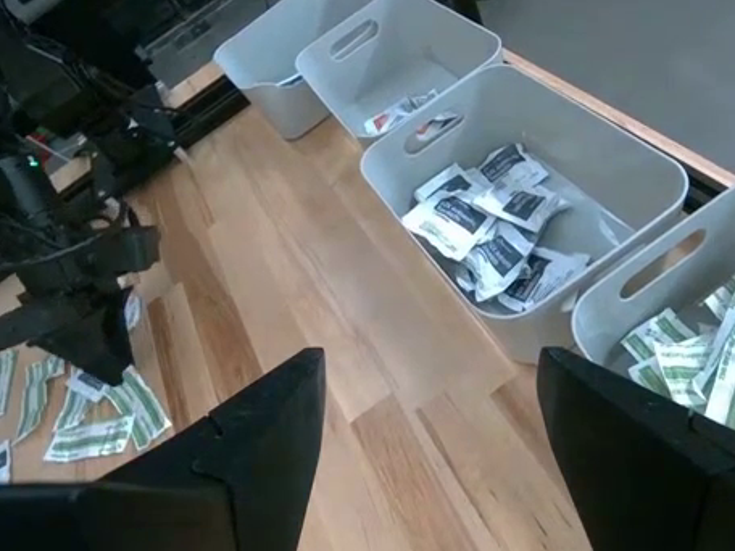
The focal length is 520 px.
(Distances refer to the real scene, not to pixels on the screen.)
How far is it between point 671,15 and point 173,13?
2.895 meters

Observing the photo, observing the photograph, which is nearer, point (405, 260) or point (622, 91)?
point (405, 260)

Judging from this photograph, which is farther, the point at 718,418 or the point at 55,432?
the point at 55,432

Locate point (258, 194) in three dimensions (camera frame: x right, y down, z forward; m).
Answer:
(-0.115, -0.087, 0.563)

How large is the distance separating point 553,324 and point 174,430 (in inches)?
12.29

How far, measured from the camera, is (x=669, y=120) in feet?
4.620

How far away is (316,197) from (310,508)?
11.39 inches

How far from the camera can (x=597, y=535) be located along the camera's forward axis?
82mm

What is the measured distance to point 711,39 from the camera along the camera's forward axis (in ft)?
4.926

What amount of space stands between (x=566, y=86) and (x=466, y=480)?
1.154ft

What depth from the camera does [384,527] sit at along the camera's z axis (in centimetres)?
31.8

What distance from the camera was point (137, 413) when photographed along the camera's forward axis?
45.6 cm

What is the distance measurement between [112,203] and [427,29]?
1.457ft

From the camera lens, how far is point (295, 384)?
8.6 centimetres

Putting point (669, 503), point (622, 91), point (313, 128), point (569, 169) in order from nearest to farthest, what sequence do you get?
point (669, 503)
point (569, 169)
point (313, 128)
point (622, 91)

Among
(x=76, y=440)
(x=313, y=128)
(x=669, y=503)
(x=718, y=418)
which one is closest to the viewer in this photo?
(x=669, y=503)

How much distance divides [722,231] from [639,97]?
4.779 ft

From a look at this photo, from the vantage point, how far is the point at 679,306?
29.7cm

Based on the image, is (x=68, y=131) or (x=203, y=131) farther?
(x=203, y=131)

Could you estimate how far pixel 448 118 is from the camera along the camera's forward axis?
0.405 m

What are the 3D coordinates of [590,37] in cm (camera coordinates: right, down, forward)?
(75.3, -80.1, 172.0)

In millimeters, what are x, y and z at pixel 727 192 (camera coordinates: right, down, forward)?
(181, -42, 253)

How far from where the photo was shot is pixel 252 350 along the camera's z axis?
1.454 ft
